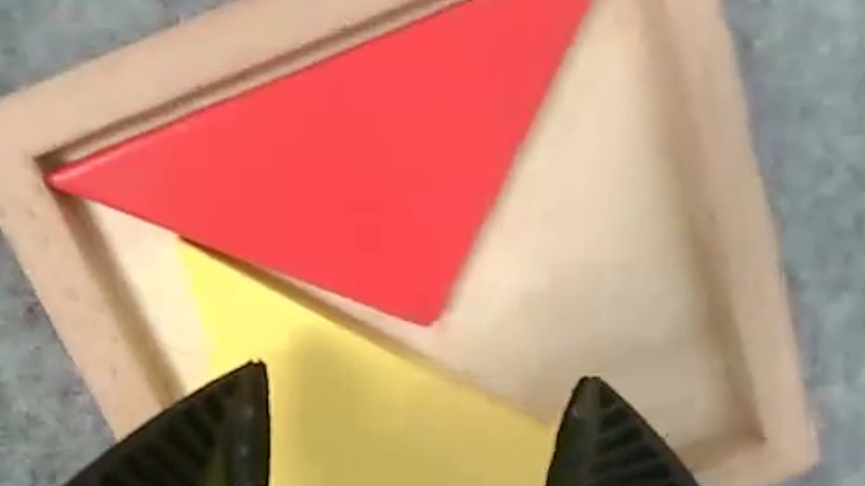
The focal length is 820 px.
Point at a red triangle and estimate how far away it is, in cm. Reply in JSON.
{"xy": [363, 155], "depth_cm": 13.8}
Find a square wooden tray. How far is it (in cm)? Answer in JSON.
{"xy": [73, 291], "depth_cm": 13.4}
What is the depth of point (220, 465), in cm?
10.8
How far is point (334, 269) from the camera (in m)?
0.144
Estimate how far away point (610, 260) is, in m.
0.152
